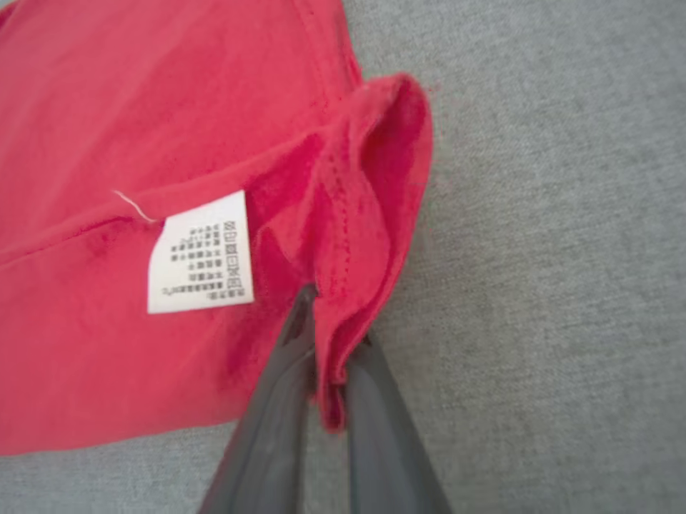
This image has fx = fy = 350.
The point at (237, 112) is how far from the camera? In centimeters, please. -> 12.0 cm
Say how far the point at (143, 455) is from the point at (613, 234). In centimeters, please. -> 15.0 cm
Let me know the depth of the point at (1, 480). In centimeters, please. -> 12.2 cm
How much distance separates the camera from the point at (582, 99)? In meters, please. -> 0.095 m
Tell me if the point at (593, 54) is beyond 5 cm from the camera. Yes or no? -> yes
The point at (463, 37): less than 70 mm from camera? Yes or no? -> no
